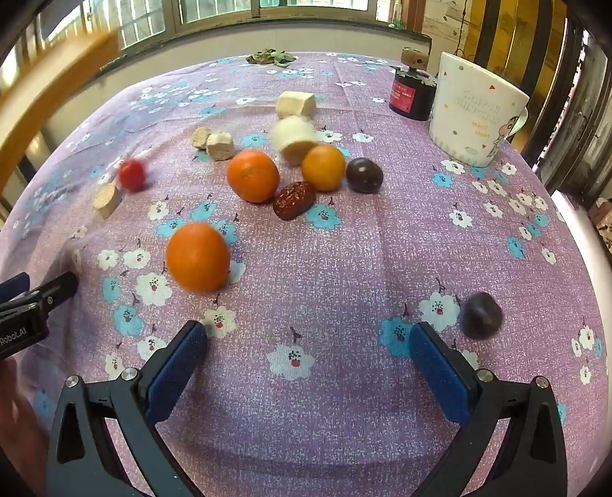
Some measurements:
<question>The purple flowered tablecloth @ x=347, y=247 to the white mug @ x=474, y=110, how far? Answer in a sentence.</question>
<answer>distance from the purple flowered tablecloth @ x=347, y=247 to the white mug @ x=474, y=110 is roughly 180 mm</answer>
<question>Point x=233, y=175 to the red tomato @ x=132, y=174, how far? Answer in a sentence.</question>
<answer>distance from point x=233, y=175 to the red tomato @ x=132, y=174 is roughly 98 mm</answer>
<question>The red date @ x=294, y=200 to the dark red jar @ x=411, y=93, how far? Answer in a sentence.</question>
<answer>distance from the red date @ x=294, y=200 to the dark red jar @ x=411, y=93 is roughly 219 mm</answer>
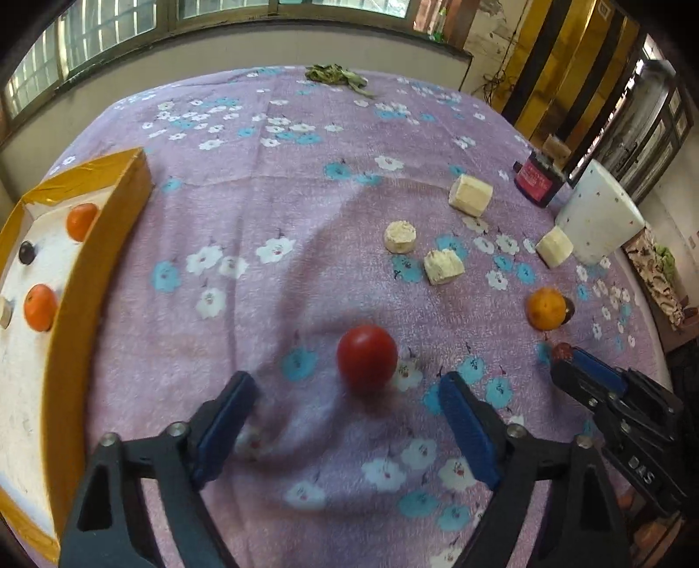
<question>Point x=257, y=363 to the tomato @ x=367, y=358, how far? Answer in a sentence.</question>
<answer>distance from point x=257, y=363 to the tomato @ x=367, y=358 is roughly 56 mm</answer>
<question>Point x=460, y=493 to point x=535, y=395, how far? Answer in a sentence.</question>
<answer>distance from point x=460, y=493 to point x=535, y=395 is roughly 88 mm</answer>
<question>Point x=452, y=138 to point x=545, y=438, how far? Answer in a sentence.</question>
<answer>distance from point x=452, y=138 to point x=545, y=438 is roughly 363 mm</answer>
